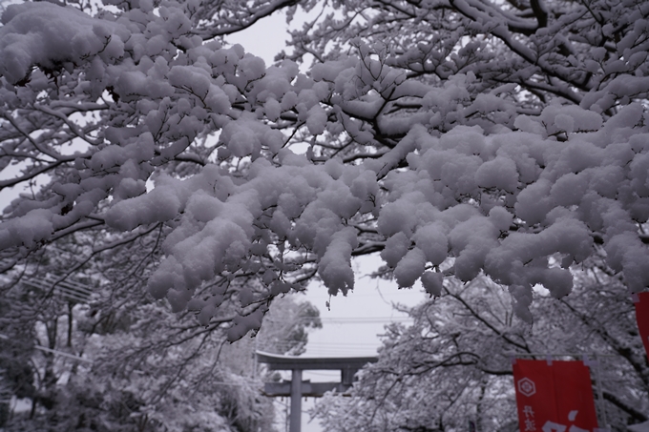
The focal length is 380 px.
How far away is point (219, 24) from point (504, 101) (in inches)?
104

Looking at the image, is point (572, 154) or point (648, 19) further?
point (648, 19)

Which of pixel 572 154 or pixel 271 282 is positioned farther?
pixel 271 282

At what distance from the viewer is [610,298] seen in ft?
19.2

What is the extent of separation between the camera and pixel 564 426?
441 cm

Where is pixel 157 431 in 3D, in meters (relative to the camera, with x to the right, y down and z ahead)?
(-5.02, 6.46, 11.44)

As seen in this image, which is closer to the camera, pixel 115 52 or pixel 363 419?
pixel 115 52

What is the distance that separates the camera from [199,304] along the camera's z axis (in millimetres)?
2096

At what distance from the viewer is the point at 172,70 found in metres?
1.88

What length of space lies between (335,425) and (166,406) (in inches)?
194

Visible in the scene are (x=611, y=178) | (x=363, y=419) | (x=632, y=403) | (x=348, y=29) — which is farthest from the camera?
(x=363, y=419)

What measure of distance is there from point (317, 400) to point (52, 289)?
14273 millimetres

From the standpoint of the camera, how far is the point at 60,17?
1.64 meters

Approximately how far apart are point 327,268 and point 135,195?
40.7 inches

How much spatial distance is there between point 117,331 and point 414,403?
10.2 metres

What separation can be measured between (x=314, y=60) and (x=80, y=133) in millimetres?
2643

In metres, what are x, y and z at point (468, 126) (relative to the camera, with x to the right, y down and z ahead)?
(0.82, -0.51, 2.19)

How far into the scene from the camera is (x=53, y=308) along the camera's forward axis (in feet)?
14.9

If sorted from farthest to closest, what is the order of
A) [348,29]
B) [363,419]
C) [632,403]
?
[363,419]
[632,403]
[348,29]

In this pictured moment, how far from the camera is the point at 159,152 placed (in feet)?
7.39

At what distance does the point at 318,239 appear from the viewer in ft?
5.40

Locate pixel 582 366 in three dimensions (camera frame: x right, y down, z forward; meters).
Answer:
(3.08, 1.80, 4.55)

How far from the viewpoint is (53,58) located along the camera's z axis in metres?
1.60
